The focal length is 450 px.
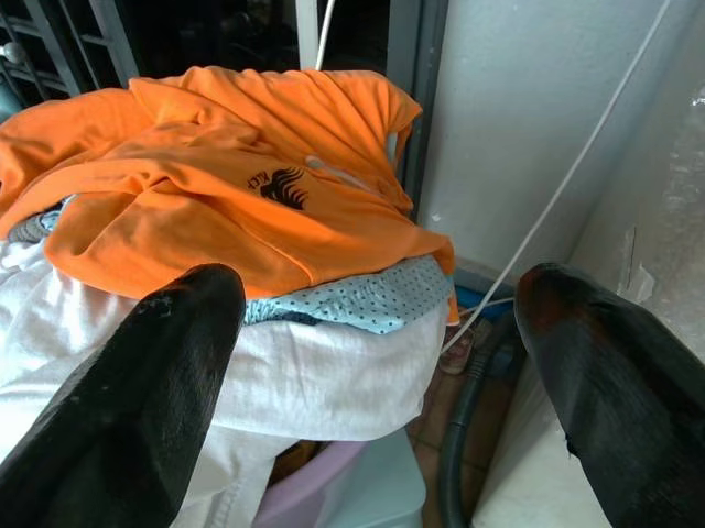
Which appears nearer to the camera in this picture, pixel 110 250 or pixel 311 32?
pixel 110 250

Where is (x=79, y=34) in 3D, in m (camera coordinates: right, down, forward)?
(-0.636, -0.525, 1.032)

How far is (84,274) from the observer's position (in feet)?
0.635

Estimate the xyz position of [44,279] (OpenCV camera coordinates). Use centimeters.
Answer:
(-14.6, 0.9, 21.0)

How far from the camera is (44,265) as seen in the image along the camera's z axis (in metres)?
0.222

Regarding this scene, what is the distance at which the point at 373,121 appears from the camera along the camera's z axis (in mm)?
434

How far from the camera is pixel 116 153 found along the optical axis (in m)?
0.327

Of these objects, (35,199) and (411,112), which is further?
(411,112)

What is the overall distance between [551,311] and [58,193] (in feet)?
0.887

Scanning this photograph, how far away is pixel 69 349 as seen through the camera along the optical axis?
0.182m

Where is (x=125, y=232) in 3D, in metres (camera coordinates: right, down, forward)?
(-0.105, -0.013, 0.204)

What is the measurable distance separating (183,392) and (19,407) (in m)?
0.137

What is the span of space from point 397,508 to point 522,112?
2.108 feet

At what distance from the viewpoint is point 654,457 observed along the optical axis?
0.199 ft

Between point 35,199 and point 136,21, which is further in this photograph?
point 136,21

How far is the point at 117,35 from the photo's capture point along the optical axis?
0.973m

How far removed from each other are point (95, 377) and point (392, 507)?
0.515m

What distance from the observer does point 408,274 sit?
269 mm

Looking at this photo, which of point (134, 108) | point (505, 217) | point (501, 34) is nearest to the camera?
point (134, 108)

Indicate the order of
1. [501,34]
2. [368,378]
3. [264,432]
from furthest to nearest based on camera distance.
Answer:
1. [501,34]
2. [368,378]
3. [264,432]

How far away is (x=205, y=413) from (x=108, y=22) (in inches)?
45.11

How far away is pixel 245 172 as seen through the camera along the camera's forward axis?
0.959 feet
